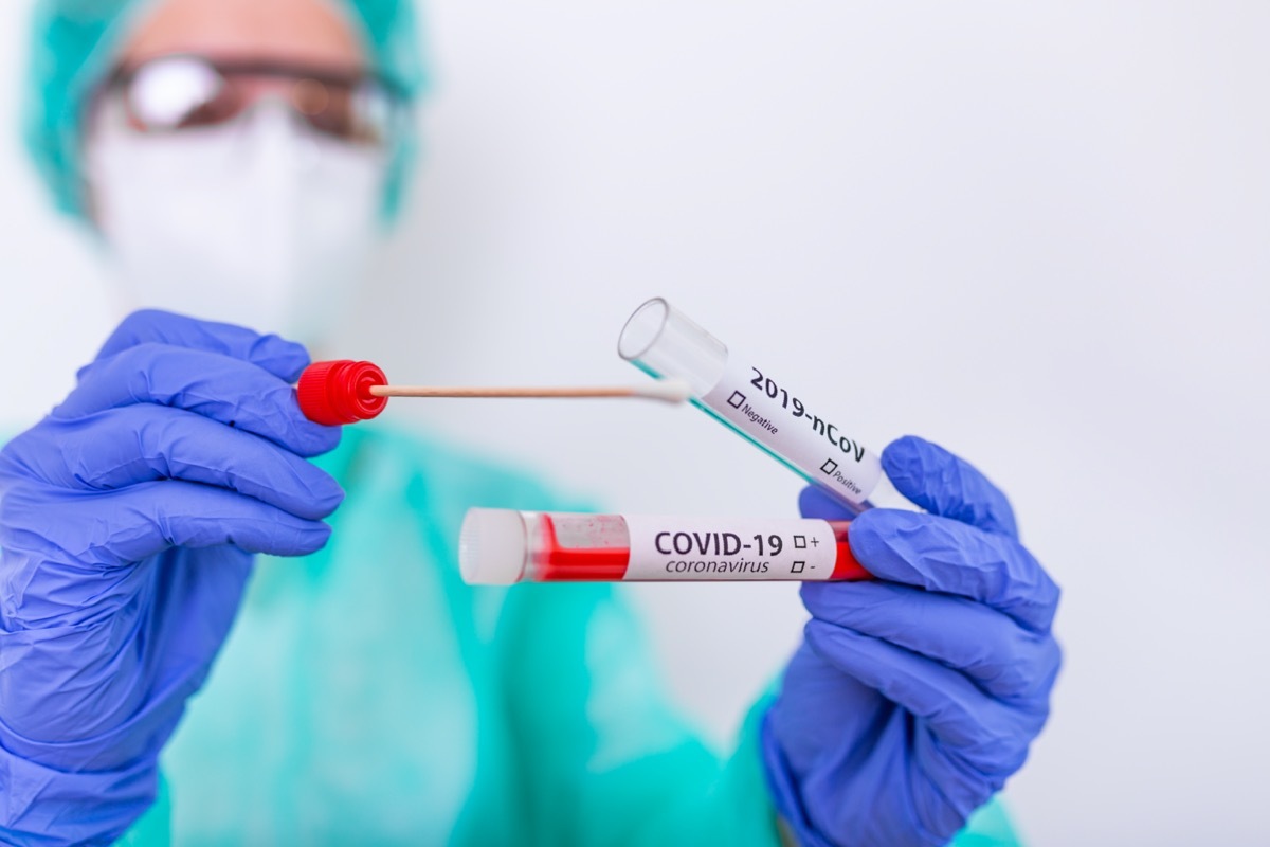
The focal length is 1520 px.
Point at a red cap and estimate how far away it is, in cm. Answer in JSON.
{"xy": [341, 392], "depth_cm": 39.8}
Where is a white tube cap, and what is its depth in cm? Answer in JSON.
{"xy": [491, 547], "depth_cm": 36.1}
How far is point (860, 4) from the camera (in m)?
0.666
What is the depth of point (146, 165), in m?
0.600
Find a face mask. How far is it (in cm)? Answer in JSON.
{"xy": [237, 218], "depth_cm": 59.6}
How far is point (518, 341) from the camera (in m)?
0.701
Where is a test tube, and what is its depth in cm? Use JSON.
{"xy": [649, 547], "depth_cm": 37.6}
